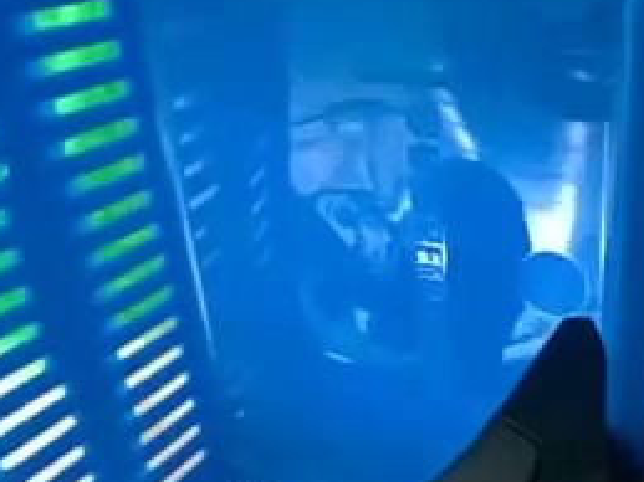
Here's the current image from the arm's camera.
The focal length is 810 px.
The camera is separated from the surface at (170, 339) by 203 mm.
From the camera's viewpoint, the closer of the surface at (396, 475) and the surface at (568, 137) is the surface at (568, 137).
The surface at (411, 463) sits 191 mm from the camera.
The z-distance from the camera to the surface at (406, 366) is 181 mm.
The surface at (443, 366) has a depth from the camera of 176 mm.
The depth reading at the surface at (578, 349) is 88 mm.
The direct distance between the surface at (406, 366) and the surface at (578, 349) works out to 95 mm.
